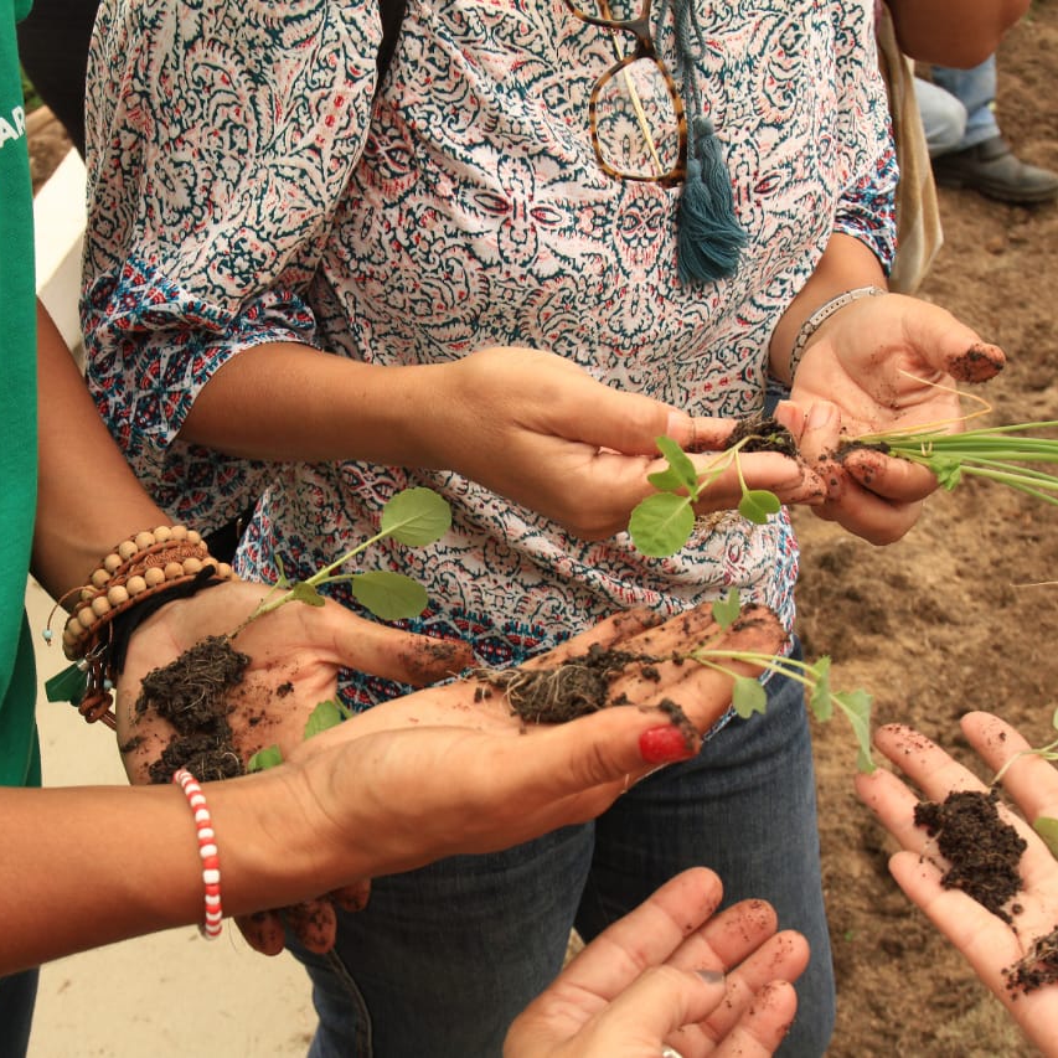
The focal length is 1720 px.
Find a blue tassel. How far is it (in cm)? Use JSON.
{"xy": [706, 211], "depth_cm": 71.0}
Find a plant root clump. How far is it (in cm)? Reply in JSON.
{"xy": [562, 685], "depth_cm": 65.1}
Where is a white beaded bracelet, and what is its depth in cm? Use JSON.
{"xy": [206, 855], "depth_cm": 57.9}
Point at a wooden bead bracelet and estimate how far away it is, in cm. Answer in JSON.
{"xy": [127, 595], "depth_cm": 69.3}
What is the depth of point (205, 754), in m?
0.667
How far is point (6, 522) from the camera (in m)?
0.639
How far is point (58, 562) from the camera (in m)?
0.715
